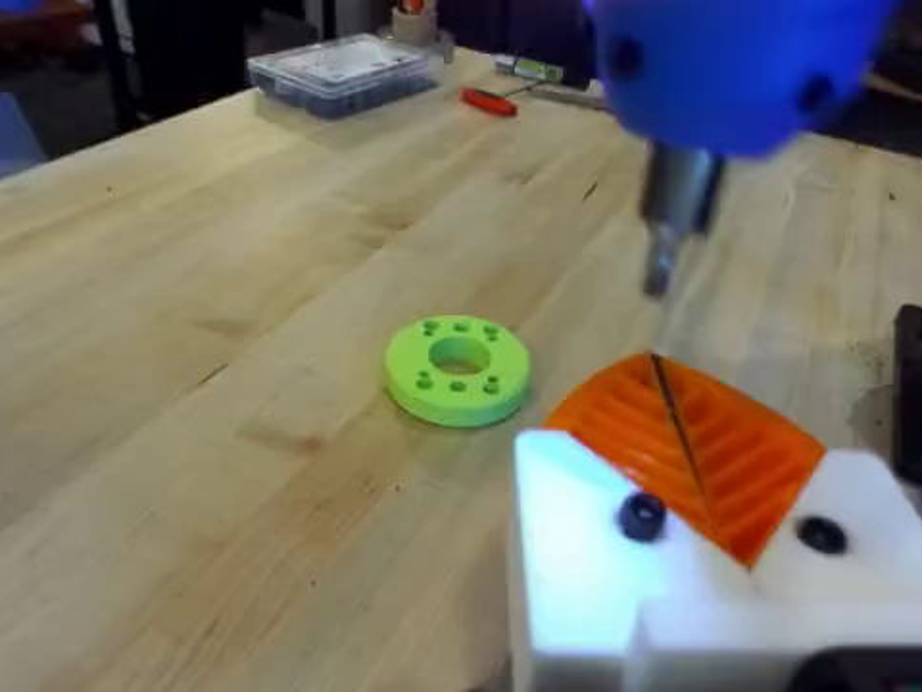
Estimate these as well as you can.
The physical width of the bright green disc comes out to 8.4 cm.
The distance between the lens and the bright green disc is 44.0 cm.
From the viewpoint of this photo, the dark screw at pixel column 640, row 516 is 11.0 cm away.
